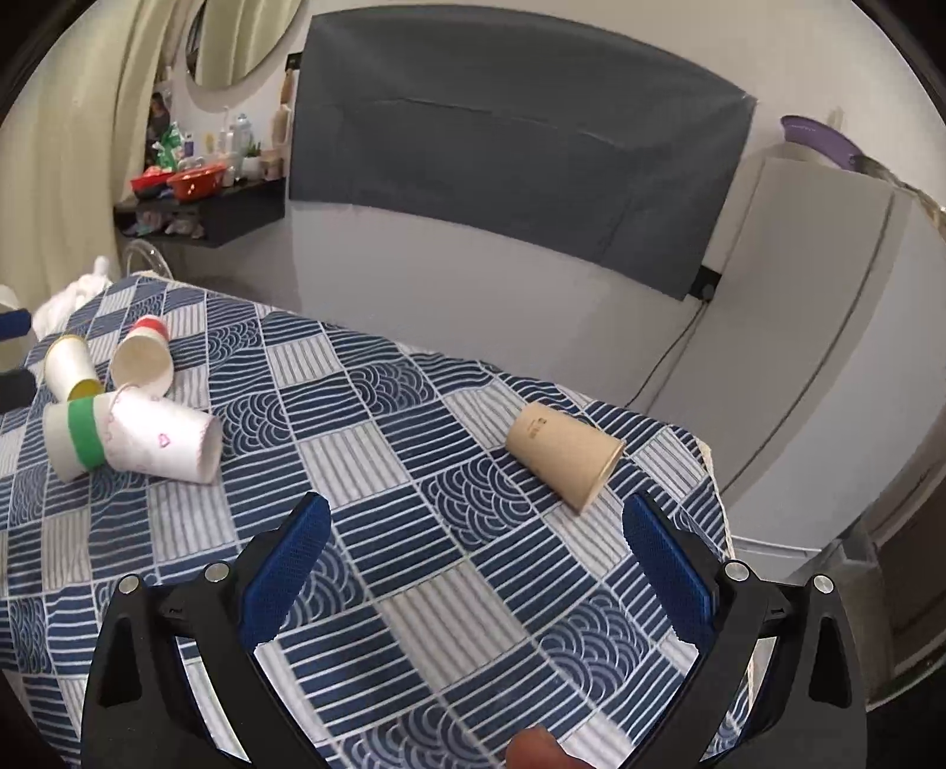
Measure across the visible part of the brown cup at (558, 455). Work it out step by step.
Actual size ≈ 5.7 cm
Edge pixels: (543, 481), (579, 420)
Size in pixels = √((579 − 543)² + (481 − 420)²) = 71 px
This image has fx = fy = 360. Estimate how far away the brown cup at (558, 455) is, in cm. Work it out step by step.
Depth = focal length × actual size ÷ size in pixels = 360 × 5.7 ÷ 71 = 28.9 cm
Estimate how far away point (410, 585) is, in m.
0.21
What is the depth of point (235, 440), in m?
0.26
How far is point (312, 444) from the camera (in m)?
0.28
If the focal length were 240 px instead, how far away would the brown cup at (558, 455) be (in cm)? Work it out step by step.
Depth = focal length × actual size ÷ size in pixels = 240 × 5.7 ÷ 71 = 19.3 cm
